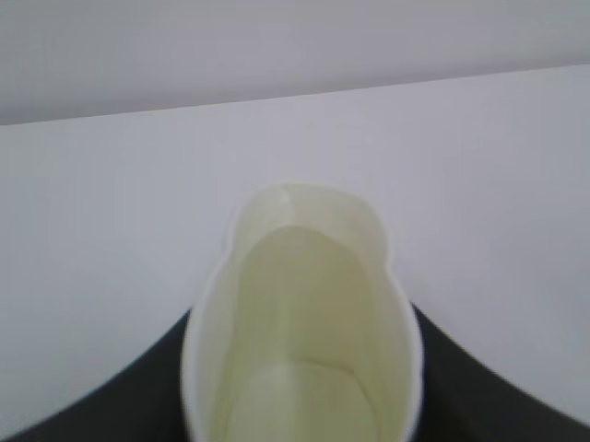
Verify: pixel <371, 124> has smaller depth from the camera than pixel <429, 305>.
no
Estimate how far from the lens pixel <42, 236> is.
0.251 m
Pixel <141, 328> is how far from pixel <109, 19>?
0.245 m
